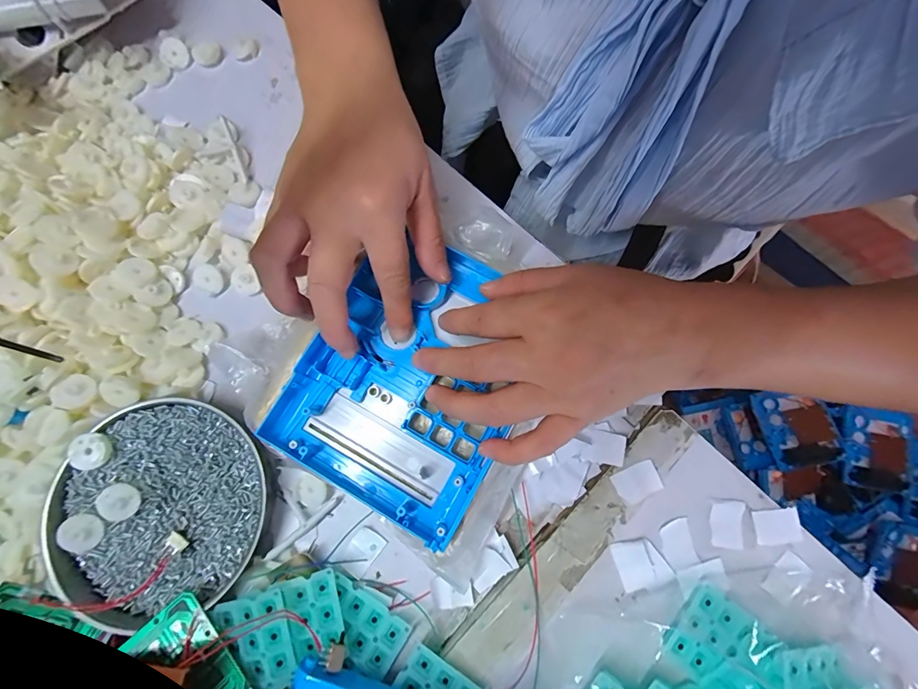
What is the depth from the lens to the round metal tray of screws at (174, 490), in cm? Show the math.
Edge pixels: (134, 403), (132, 634)
Actual span across the view ≈ 14.9 cm
Apparent span = √((134 − 132)² + (634 − 403)²) = 231 px
Focal length ≈ 390 px
Distance = focal length × actual span / apparent span = 390 × 14.9 / 231 = 25.2 cm
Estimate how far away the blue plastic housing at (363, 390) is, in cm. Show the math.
Edge pixels: (486, 265), (344, 492)
Actual span across the view ≈ 17.2 cm
Apparent span = √((486 − 344)² + (492 − 265)²) = 268 px
Distance = focal length × actual span / apparent span = 390 × 17.2 / 268 = 25.0 cm
